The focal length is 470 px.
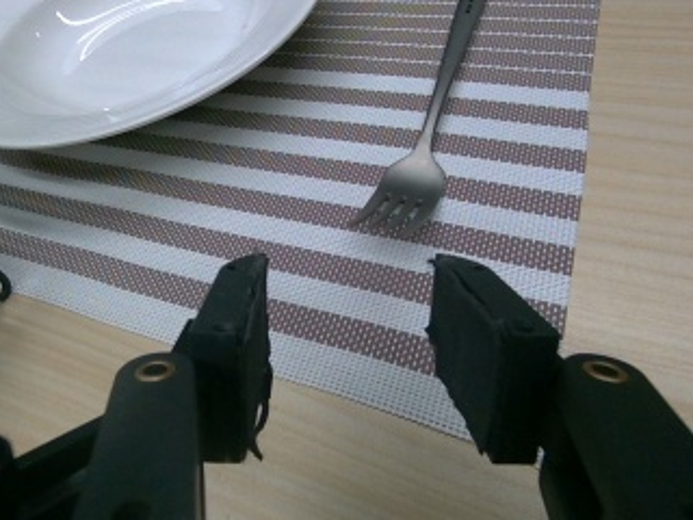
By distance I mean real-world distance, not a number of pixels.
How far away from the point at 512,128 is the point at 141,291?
15.9 cm

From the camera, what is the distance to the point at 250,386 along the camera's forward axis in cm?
7.5

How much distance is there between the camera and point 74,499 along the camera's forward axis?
0.194 feet

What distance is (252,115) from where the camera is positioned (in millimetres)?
220

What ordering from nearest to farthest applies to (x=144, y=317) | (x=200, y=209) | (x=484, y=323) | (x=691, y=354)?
(x=484, y=323), (x=691, y=354), (x=144, y=317), (x=200, y=209)

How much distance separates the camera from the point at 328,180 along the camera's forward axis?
0.19 metres

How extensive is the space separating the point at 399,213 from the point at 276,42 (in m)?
0.09

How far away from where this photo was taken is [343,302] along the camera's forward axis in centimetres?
16.0

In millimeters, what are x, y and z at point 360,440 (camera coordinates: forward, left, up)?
(135, -4, -52)

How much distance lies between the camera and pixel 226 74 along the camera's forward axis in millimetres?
181

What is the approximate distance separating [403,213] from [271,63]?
12.2cm

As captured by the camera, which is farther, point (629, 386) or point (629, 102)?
point (629, 102)

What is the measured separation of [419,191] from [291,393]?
0.09 m

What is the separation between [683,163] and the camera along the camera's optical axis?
0.18m

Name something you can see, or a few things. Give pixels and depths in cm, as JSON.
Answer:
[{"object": "fork", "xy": [425, 163], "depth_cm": 18.7}, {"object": "striped placemat", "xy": [501, 131], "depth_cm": 19.5}]

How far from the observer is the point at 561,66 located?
21.2cm

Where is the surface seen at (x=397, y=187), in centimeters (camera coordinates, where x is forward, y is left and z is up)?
(18.2, -1.9, 2.8)
